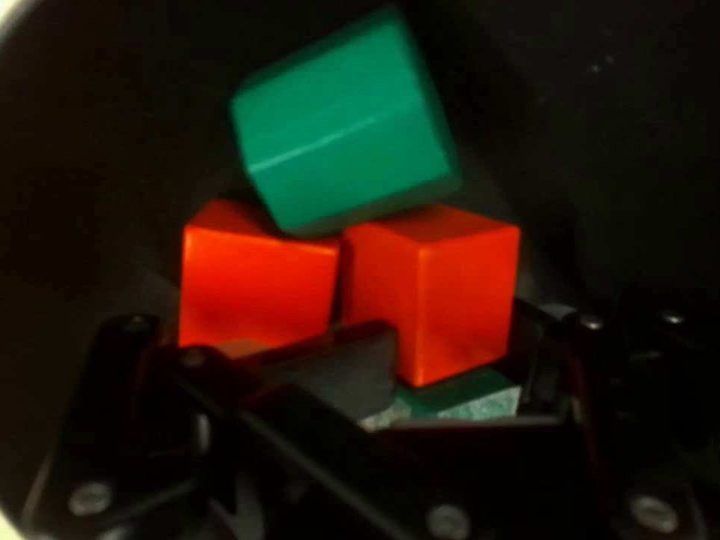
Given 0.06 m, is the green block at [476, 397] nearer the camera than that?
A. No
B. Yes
A. No

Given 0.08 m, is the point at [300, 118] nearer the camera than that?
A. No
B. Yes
A. No

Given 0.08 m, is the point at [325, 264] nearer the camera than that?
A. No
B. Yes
A. No

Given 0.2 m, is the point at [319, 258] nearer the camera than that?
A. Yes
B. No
A. Yes

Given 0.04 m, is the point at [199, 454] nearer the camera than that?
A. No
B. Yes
A. No

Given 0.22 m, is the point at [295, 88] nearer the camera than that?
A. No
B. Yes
B. Yes

